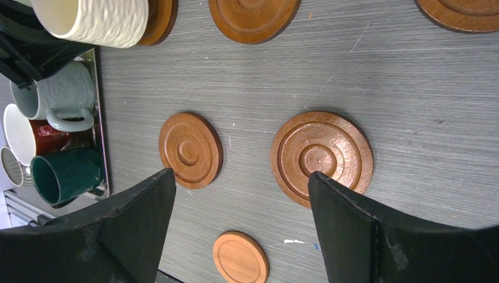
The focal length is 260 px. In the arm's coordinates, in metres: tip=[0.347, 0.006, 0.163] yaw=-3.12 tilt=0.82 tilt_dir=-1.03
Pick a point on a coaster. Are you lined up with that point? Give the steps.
Coaster: at (321, 144)
Where the gripper would land if lowered straight down: (305, 139)
Gap right in the image ≈ 0.017 m
Gap up in the image ≈ -0.003 m
Image right, in the arm's axes = (cos(yaw), sin(yaw)) = (cos(-3.12), sin(-3.12)) = (-1.000, -0.022)
Image up, in the arm's axes = (-sin(yaw), cos(yaw)) = (0.022, -1.000)
Move = gap right · image right + gap up · image up = 0.017 · (-1.000, -0.022) + (-0.003) · (0.022, -1.000) = (-0.017, 0.003) m
New position = tip + move = (0.347, 0.006) + (-0.017, 0.003) = (0.330, 0.009) m
Distance to move = √((-0.017)² + 0.003²) = 0.017 m
Lined up (within 0.02 m)? 0.017 < 0.02, so yes
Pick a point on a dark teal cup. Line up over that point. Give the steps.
Dark teal cup: at (66, 171)
Where the gripper would land if lowered straight down: (305, 139)
Gap right in the image ≈ -0.387 m
Gap up in the image ≈ -0.078 m
Image right, in the arm's axes = (cos(yaw), sin(yaw)) = (cos(-3.12), sin(-3.12)) = (-1.000, -0.022)
Image up, in the arm's axes = (-sin(yaw), cos(yaw)) = (0.022, -1.000)
Move = gap right · image right + gap up · image up = -0.387 · (-1.000, -0.022) + (-0.078) · (0.022, -1.000) = (0.385, 0.087) m
New position = tip + move = (0.347, 0.006) + (0.385, 0.087) = (0.732, 0.093) m
Distance to move = √(0.385² + 0.087²) = 0.395 m
Lined up before the move (within 0.02 m)? 0.395 ≥ 0.02, so no
